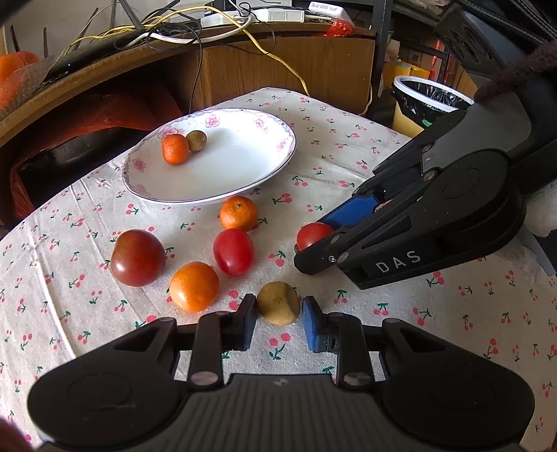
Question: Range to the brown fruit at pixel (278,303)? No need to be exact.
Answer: 14 centimeters.

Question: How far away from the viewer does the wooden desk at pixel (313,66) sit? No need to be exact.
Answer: 43 centimeters.

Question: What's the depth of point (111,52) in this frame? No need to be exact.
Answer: 27 centimeters.

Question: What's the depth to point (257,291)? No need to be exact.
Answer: 18 centimeters.

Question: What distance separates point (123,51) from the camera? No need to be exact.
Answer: 23 centimeters.

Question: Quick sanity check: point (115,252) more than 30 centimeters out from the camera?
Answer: No.

